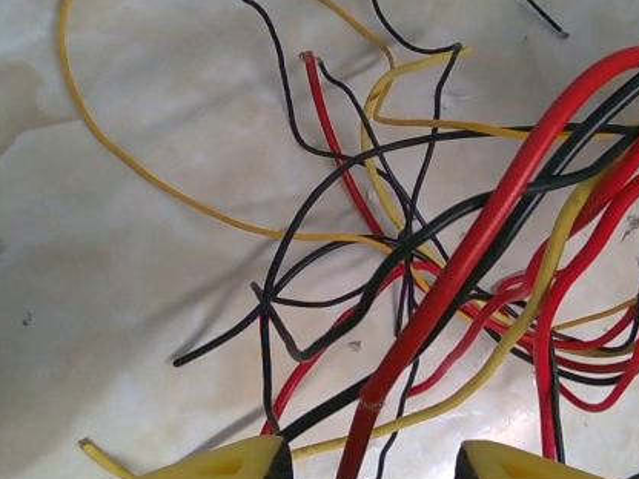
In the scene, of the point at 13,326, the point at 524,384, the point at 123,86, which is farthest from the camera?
the point at 524,384

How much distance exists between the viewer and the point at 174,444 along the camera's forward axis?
0.192 metres

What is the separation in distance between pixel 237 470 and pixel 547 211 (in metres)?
0.200

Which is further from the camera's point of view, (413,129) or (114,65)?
(413,129)

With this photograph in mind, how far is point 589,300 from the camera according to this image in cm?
24.2

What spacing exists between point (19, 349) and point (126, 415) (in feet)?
0.122

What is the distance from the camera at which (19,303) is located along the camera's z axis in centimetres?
18.8

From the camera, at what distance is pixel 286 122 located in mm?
220

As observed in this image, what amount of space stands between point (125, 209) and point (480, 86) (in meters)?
0.146

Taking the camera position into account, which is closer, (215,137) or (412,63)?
(215,137)

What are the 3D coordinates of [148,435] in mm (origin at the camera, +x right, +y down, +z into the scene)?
(-53, 61, 191)

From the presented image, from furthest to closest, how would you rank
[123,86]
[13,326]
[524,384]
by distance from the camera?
1. [524,384]
2. [123,86]
3. [13,326]

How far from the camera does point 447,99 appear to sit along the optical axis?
0.240m

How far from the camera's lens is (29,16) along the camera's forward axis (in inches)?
7.99

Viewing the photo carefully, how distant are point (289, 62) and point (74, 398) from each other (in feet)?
0.443

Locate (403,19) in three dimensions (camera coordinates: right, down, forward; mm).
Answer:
(34, -88, 241)

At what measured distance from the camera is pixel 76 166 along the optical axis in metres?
0.199

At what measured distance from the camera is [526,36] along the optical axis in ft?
0.842

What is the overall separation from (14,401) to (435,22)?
203 millimetres

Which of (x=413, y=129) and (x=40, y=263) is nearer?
(x=40, y=263)

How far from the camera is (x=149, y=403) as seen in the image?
7.58 inches

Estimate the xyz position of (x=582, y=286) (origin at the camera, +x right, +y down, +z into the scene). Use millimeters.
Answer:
(109, 19, 242)

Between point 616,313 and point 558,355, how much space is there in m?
0.037
